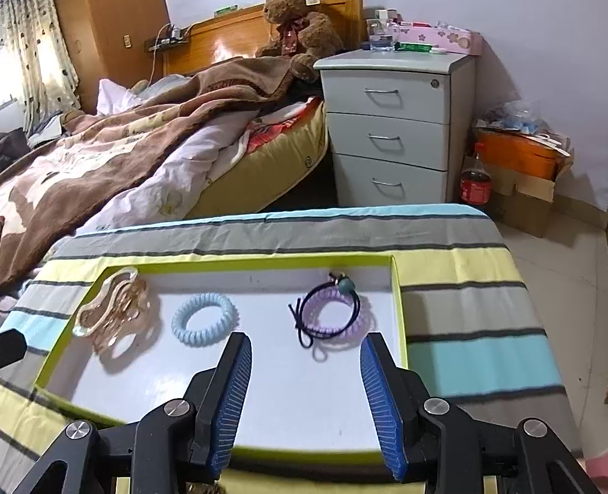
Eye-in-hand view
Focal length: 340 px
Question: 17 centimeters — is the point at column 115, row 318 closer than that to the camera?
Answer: no

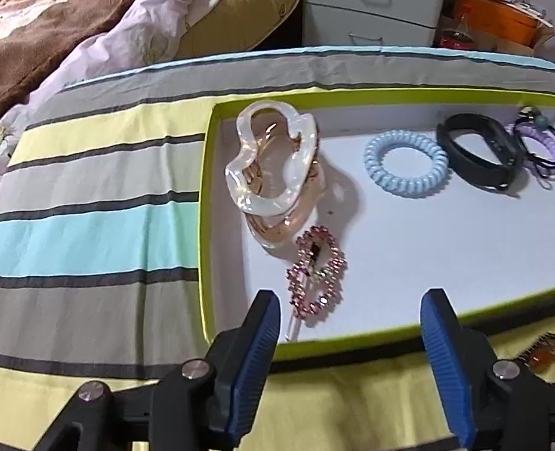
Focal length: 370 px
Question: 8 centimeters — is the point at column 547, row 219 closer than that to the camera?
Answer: no

